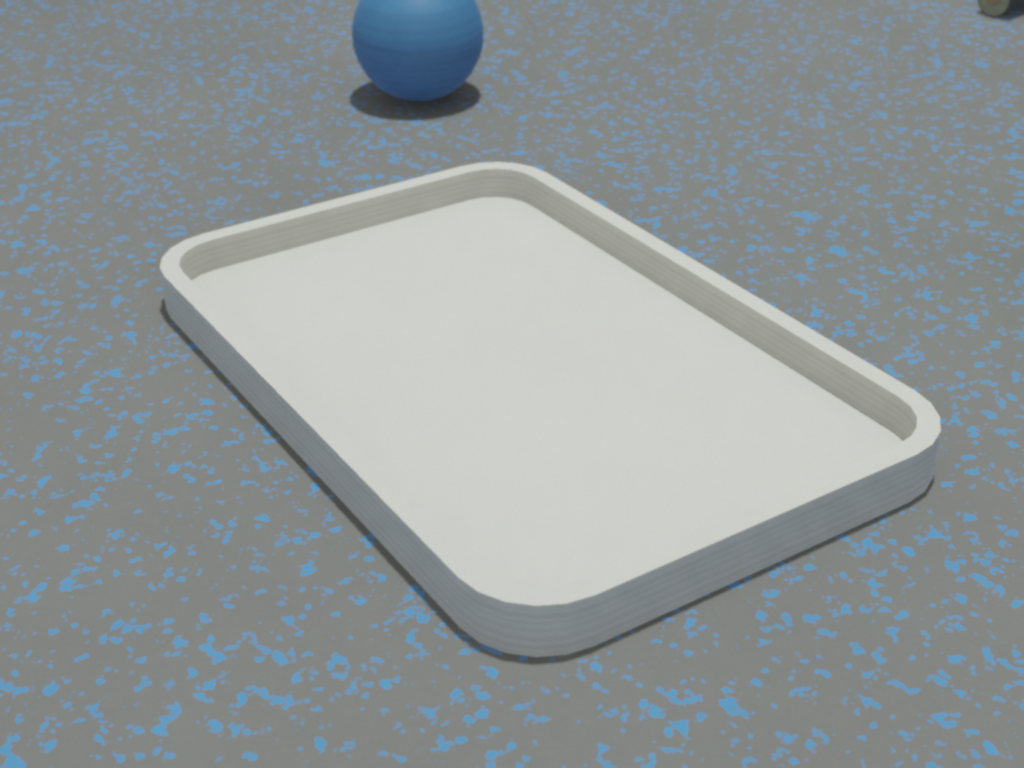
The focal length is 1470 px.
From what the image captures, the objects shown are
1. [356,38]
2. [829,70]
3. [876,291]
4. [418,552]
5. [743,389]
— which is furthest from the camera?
[829,70]

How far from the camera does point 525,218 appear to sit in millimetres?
401

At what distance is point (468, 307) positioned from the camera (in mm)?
359

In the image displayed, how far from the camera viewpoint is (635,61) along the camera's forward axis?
0.518 m

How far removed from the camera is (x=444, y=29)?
460 mm

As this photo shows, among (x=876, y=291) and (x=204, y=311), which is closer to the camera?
(x=204, y=311)

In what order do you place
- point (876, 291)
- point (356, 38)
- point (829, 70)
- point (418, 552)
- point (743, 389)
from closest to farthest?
1. point (418, 552)
2. point (743, 389)
3. point (876, 291)
4. point (356, 38)
5. point (829, 70)

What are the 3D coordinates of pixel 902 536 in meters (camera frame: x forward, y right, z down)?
(0.284, 0.075, 0.029)

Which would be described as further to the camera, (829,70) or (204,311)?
(829,70)

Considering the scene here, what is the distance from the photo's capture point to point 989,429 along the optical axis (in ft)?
1.035

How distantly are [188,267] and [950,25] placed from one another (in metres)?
0.320

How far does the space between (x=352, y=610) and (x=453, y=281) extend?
12.4 centimetres

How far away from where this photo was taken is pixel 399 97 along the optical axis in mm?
480

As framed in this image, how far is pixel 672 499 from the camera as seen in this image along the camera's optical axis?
290 millimetres

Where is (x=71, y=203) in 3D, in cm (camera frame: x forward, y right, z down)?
(42.1, -12.6, -5.2)

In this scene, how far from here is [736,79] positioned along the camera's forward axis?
1.644 ft

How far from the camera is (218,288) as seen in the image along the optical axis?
1.209 ft

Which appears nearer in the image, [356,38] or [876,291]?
[876,291]

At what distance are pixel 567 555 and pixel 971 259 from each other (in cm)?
16.7

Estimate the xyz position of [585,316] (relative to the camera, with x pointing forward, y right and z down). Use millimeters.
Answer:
(354, 18, -16)

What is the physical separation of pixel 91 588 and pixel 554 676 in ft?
0.291

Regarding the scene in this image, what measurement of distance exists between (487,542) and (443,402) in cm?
5.1

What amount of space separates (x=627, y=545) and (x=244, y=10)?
1.202 feet
